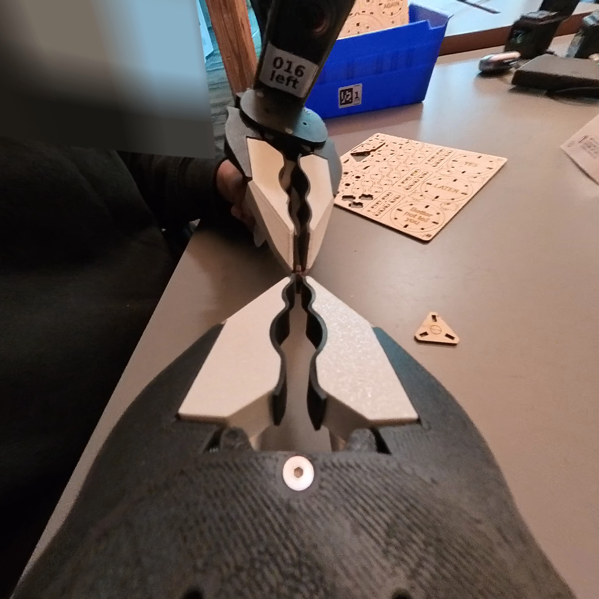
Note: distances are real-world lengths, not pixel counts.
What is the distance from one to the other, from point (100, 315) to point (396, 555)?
0.828 ft

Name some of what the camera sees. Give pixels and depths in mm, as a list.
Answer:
- wooden sheet (418,184): 302 mm
- blue bin (382,65): 403 mm

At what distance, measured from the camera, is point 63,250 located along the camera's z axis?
206mm

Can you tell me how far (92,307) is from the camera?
0.684 ft

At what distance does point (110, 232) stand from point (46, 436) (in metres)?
0.18

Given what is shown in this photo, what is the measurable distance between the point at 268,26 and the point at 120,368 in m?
0.28

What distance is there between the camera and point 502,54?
0.45 m

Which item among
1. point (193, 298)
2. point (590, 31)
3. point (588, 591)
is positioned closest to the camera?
point (588, 591)

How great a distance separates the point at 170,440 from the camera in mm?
59

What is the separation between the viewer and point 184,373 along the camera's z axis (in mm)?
75

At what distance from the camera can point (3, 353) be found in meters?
0.15

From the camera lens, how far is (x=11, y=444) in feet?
0.49

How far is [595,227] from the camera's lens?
22.8 cm

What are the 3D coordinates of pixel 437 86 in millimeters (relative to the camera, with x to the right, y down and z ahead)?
(267, -412, 487)

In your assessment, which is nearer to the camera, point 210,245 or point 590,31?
point 210,245

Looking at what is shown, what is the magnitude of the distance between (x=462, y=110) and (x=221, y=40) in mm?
1752

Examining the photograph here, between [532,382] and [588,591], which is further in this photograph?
[532,382]

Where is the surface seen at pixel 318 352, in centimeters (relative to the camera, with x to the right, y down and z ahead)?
(0.6, 1.8, 8.4)
